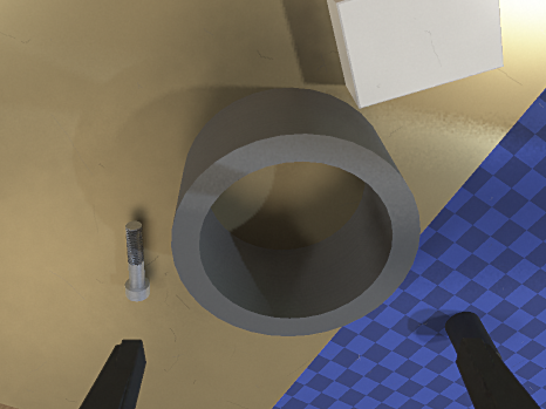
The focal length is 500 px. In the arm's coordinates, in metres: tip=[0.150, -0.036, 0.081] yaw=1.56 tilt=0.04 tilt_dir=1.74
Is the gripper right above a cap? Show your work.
Cap: pixel (466, 328)
Spot straight below the gripper: (274, 165)
Error right in the picture ≈ 0.104 m
Error up in the picture ≈ -0.097 m
Picture right, in the arm's axes = (cos(yaw), sin(yaw)) = (cos(1.56), sin(1.56)) = (0.011, 1.000)
Picture up, in the arm's axes = (-sin(yaw), cos(yaw)) = (-1.000, 0.011)
Move = error right × picture right + error up × picture up = 0.104 × (0.011, 1.000) + (-0.097) × (-1.000, 0.011) = (0.098, 0.103) m
Goal = tip + move = (0.150, -0.036) + (0.098, 0.103) = (0.248, 0.067) m
Length of the move = √(0.098² + 0.103²) = 0.142 m
Lined up (within 0.02 m)? 0.142 ≥ 0.02, so no
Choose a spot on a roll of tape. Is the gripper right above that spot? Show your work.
Roll of tape: pixel (311, 272)
Spot straight below the gripper: (274, 165)
Error right in the picture ≈ 0.017 m
Error up in the picture ≈ -0.047 m
Picture right, in the arm's axes = (cos(yaw), sin(yaw)) = (cos(1.56), sin(1.56)) = (0.011, 1.000)
Picture up, in the arm's axes = (-sin(yaw), cos(yaw)) = (-1.000, 0.011)
Move = error right × picture right + error up × picture up = 0.017 × (0.011, 1.000) + (-0.047) × (-1.000, 0.011) = (0.047, 0.016) m
Goal = tip + move = (0.150, -0.036) + (0.047, 0.016) = (0.197, -0.020) m
Length of the move = √(0.047² + 0.016²) = 0.050 m
Lined up (within 0.02 m)? 0.050 ≥ 0.02, so no
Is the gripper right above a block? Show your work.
Block: pixel (418, 25)
Spot straight below the gripper: (274, 165)
Error right in the picture ≈ 0.048 m
Error up in the picture ≈ 0.070 m
Picture right, in the arm's axes = (cos(yaw), sin(yaw)) = (cos(1.56), sin(1.56)) = (0.011, 1.000)
Picture up, in the arm's axes = (-sin(yaw), cos(yaw)) = (-1.000, 0.011)
Move = error right × picture right + error up × picture up = 0.048 × (0.011, 1.000) + 0.070 × (-1.000, 0.011) = (-0.069, 0.049) m
Goal = tip + move = (0.150, -0.036) + (-0.069, 0.049) = (0.081, 0.013) m
Length of the move = √((-0.069)² + 0.049²) = 0.085 m
Lined up (within 0.02 m)? 0.085 ≥ 0.02, so no
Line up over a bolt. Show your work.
Bolt: pixel (136, 264)
Spot straight below the gripper: (274, 165)
Error right in the picture ≈ -0.068 m
Error up in the picture ≈ -0.048 m
Picture right, in the arm's axes = (cos(yaw), sin(yaw)) = (cos(1.56), sin(1.56)) = (0.011, 1.000)
Picture up, in the arm's axes = (-sin(yaw), cos(yaw)) = (-1.000, 0.011)
Move = error right × picture right + error up × picture up = -0.068 × (0.011, 1.000) + (-0.048) × (-1.000, 0.011) = (0.047, -0.069) m
Goal = tip + move = (0.150, -0.036) + (0.047, -0.069) = (0.197, -0.105) m
Length of the move = √(0.047² + (-0.069)²) = 0.083 m
Lined up to begin with (within 0.02 m)? 0.083 ≥ 0.02, so no
